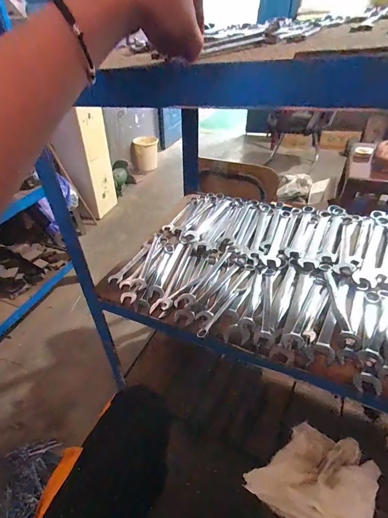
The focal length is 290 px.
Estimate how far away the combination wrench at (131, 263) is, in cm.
80.0
